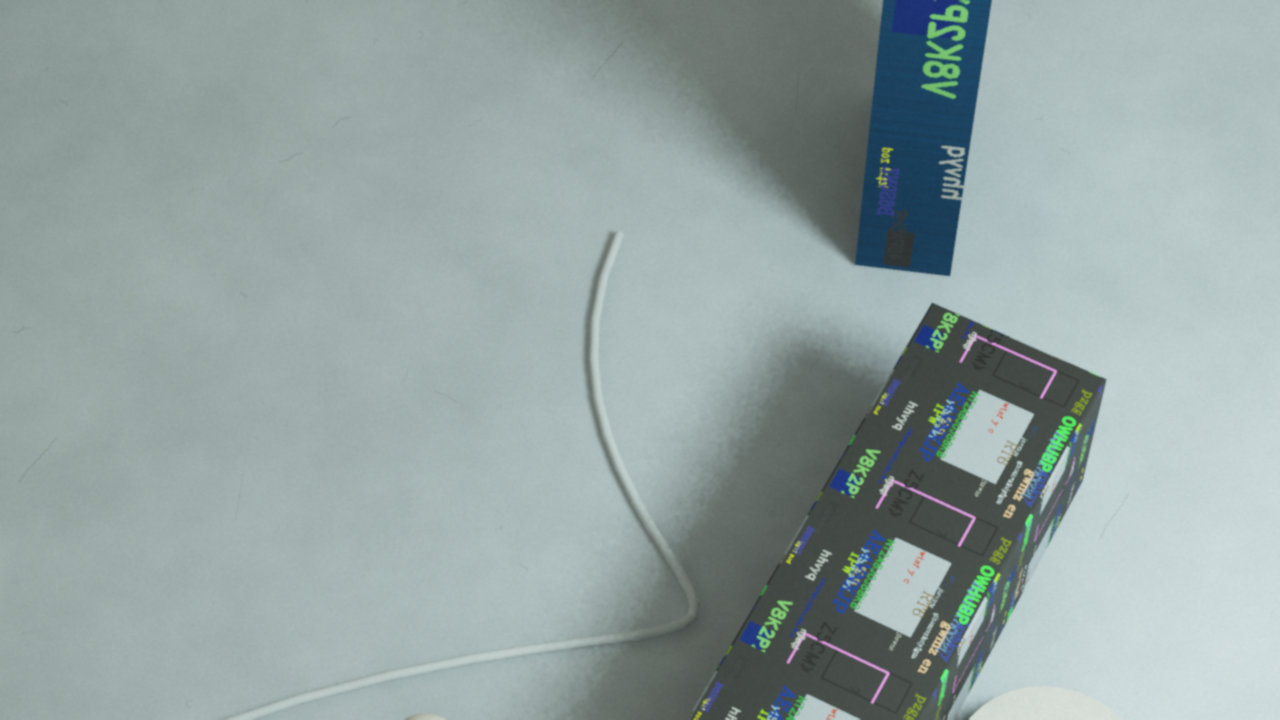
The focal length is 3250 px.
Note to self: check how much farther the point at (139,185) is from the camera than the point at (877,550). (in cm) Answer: 16.2
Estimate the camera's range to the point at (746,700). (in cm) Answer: 102.1
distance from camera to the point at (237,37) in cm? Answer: 124.9
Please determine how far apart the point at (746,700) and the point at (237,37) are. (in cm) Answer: 37.6
